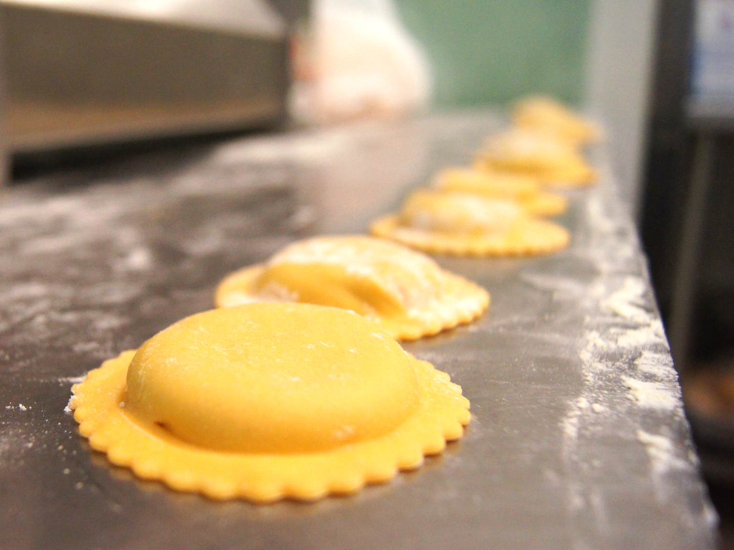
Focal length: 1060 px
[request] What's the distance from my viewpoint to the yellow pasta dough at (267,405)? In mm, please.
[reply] 232
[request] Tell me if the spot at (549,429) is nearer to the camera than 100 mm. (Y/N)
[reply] N
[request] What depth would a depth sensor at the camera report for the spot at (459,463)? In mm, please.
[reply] 231
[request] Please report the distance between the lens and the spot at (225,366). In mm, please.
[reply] 243
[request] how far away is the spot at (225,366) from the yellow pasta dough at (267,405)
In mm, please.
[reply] 16
